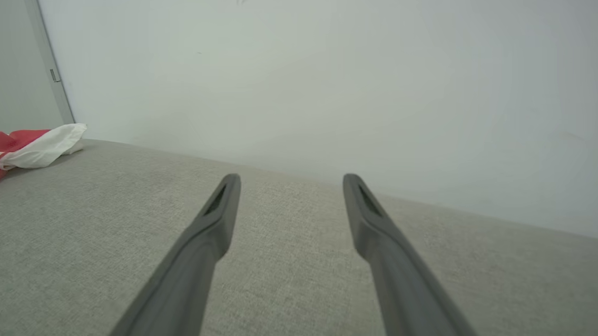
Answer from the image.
camera-to-pixel (366,140) distance (centimetres) ... 48.6
pixel (406,205) range from camera (centimetres) ... 30.3
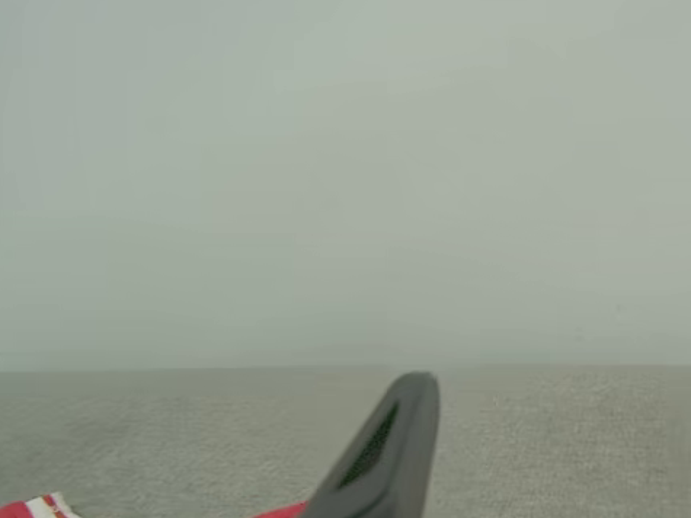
camera-to-pixel (521,515) distance (centimetres) ... 28.6
pixel (54,70) range from camera (centimetres) ... 74.1
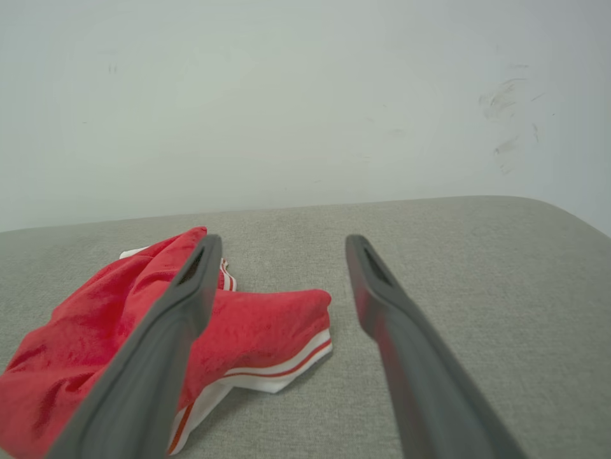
camera-to-pixel (554,173) distance (centimetres) ... 65.1
pixel (441,255) range from camera (centimetres) ... 34.9
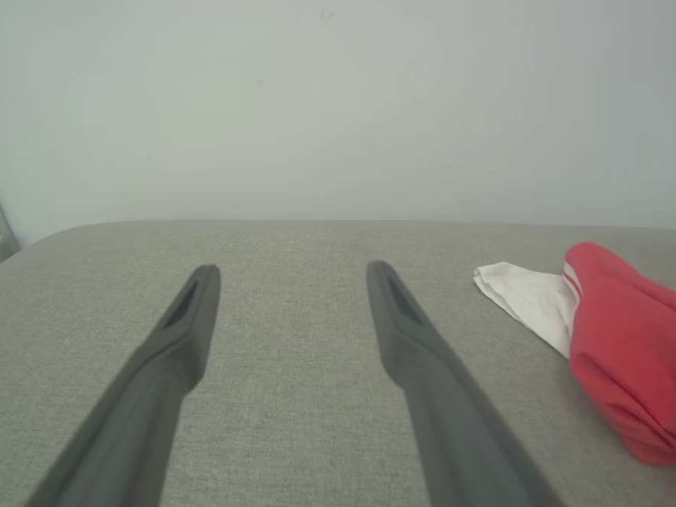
camera-to-pixel (365,37) distance (centimetres) ... 55.3
pixel (190,48) range from camera (centimetres) ... 55.6
